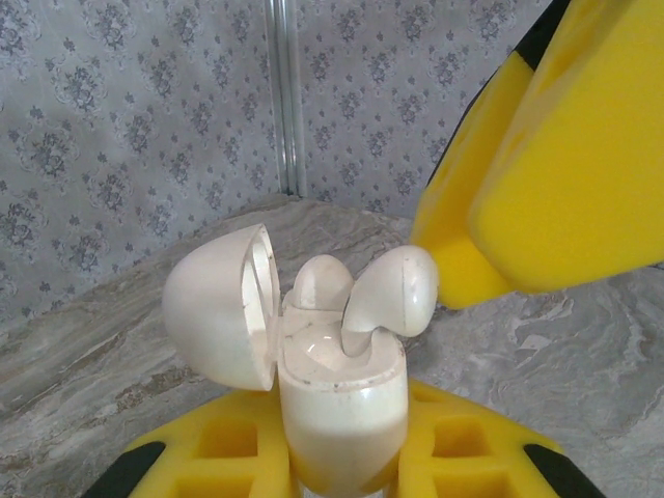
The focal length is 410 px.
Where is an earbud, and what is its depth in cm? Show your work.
Pixel: (392, 298)
Opposite edges: (345, 312), (438, 280)
Apparent size = √((438 − 345)² + (312 − 280)²) = 98 px
Real size ≈ 1.6 cm
Depth = focal length × real size ÷ apparent size = 410 × 1.6 ÷ 98 = 6.7 cm
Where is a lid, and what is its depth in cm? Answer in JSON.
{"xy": [222, 296], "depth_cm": 5.6}
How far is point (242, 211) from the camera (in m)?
0.727
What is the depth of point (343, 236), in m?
0.630
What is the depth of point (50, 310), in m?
0.498
